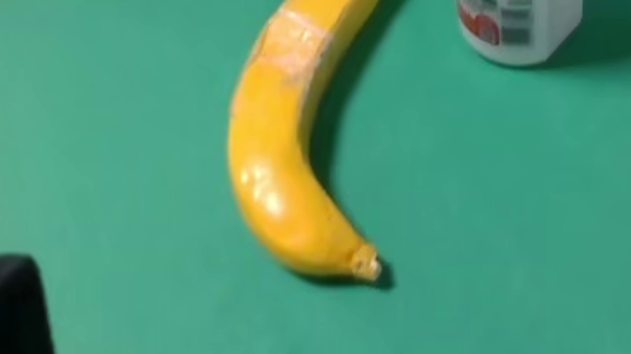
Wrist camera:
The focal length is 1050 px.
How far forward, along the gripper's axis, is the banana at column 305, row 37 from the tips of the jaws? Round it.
31 cm.

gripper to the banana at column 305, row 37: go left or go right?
Left.

